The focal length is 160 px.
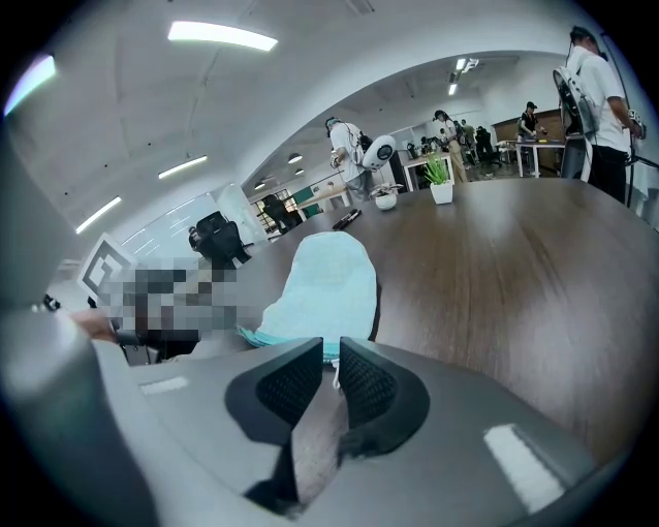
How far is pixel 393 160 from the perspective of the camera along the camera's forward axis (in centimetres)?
203.5

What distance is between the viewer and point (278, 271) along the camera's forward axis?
37.5cm

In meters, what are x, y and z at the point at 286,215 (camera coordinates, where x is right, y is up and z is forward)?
(-0.775, 0.865, 2.688)

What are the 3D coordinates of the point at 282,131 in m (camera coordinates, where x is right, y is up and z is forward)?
(-0.964, 2.660, 2.521)

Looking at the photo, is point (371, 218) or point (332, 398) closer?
point (332, 398)

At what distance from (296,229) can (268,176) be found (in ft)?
16.024

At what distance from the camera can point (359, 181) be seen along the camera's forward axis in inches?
65.50

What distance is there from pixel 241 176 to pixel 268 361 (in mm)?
5367

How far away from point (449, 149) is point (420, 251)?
3.241 m

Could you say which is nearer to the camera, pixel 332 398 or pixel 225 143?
pixel 332 398

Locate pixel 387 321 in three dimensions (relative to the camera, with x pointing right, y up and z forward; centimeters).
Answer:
(5.7, -5.7, 14.2)

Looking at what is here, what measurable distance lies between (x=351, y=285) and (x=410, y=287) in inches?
2.73

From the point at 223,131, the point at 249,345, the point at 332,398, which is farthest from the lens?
the point at 223,131

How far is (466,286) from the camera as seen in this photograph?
128 mm

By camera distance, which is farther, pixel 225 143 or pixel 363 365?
pixel 225 143

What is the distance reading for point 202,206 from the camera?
350.7cm

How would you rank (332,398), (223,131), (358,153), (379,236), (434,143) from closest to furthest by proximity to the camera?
1. (332,398)
2. (379,236)
3. (358,153)
4. (434,143)
5. (223,131)

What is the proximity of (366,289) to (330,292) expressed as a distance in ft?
0.155

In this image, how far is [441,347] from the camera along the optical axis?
9.8 cm

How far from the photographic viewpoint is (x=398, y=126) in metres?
3.445

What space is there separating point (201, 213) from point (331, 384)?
5120 mm

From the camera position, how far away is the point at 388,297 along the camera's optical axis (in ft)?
0.552

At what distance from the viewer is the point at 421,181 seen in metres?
3.021
